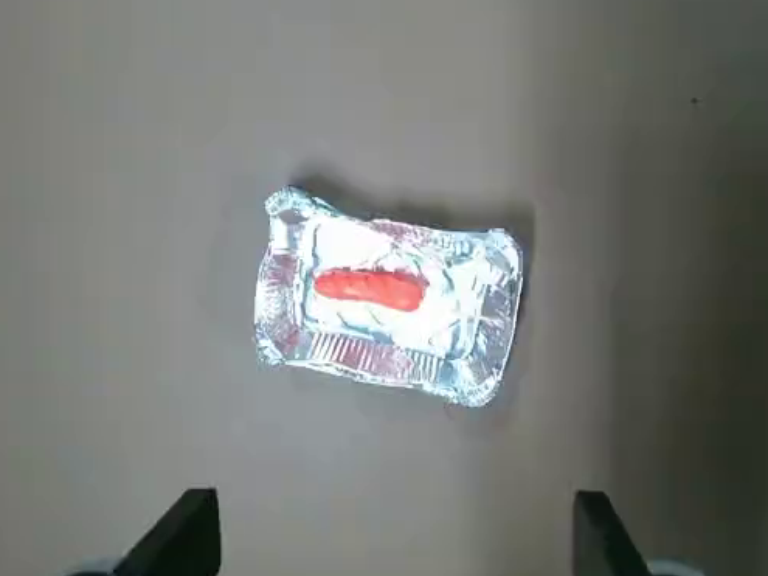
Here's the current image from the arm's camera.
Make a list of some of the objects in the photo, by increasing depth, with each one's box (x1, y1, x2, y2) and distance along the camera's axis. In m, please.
1. red sausage: [315, 269, 427, 312], 0.531 m
2. aluminum foil tray: [254, 188, 523, 407], 0.533 m

